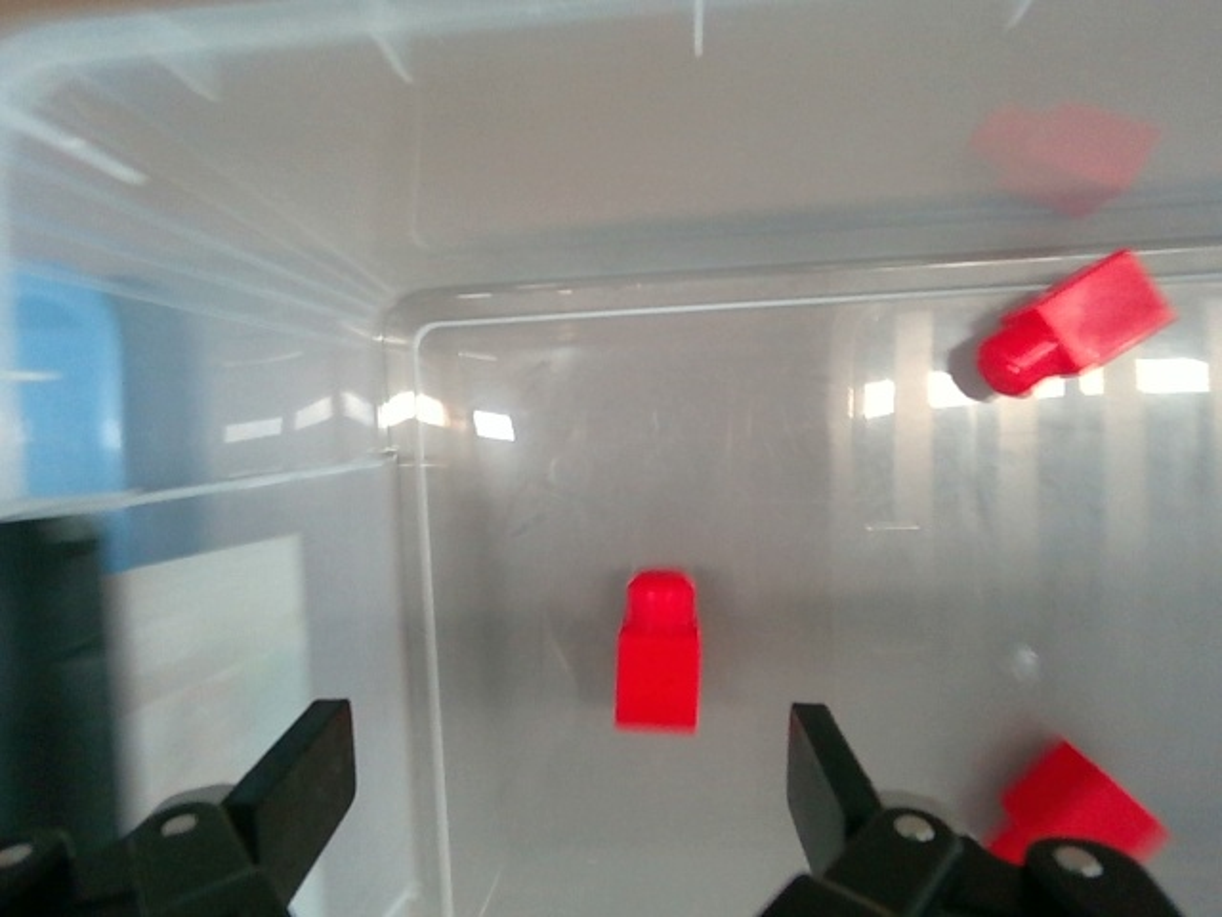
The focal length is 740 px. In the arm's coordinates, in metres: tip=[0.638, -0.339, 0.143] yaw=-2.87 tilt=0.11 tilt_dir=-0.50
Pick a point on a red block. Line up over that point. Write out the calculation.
Red block: pixel (659, 658)
Going straight down, the gripper lands at: (615, 625)
Offset right in the picture ≈ 0.017 m
Offset up in the picture ≈ -0.011 m
Picture right, in the arm's axes = (cos(yaw), sin(yaw)) = (cos(-2.87), sin(-2.87)) = (-0.963, -0.268)
Picture up, in the arm's axes = (-sin(yaw), cos(yaw)) = (0.268, -0.963)
Move = offset right × picture right + offset up × picture up = 0.017 × (-0.963, -0.268) + (-0.011) × (0.268, -0.963) = (-0.019, 0.006) m
New position = tip + move = (0.638, -0.339) + (-0.019, 0.006) = (0.619, -0.333) m
Distance to move = √((-0.019)² + 0.006²) = 0.01992 m
Lined up before moving (within 0.02 m)? 0.01992 < 0.02, so yes
